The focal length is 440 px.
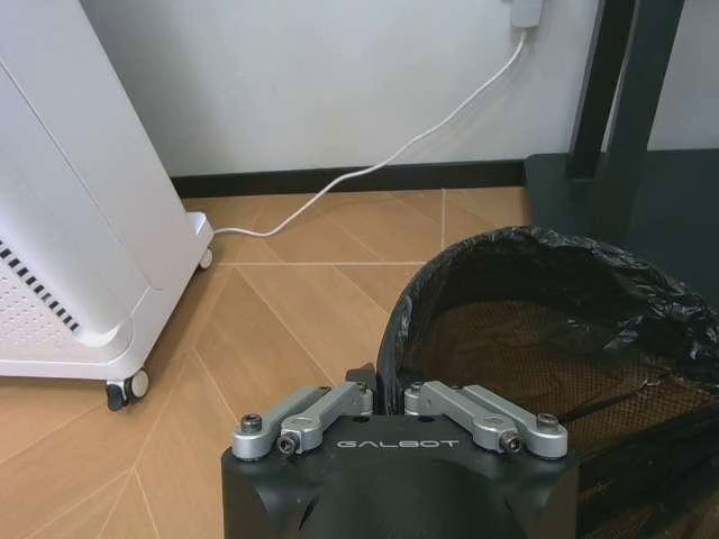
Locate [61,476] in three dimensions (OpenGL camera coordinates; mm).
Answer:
(-412, -277, -600)

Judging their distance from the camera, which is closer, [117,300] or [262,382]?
[117,300]

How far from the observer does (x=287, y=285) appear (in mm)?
811

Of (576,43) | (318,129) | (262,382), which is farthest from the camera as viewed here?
(318,129)

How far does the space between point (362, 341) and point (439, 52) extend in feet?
1.69

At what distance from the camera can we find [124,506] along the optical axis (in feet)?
1.83

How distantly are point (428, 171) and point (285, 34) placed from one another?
1.237 ft

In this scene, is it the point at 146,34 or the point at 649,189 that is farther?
the point at 146,34

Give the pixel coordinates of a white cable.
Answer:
(372, 168)

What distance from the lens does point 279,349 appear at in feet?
2.32

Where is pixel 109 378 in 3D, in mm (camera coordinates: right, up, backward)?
(-361, -149, -627)

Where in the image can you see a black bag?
(562, 338)

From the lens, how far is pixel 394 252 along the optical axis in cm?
83.6

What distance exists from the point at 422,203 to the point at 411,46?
11.79 inches

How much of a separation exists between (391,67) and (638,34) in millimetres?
426

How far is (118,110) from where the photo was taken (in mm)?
607

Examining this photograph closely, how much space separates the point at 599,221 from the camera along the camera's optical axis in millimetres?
592

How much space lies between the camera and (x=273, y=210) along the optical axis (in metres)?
0.99

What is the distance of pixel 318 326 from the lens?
732mm
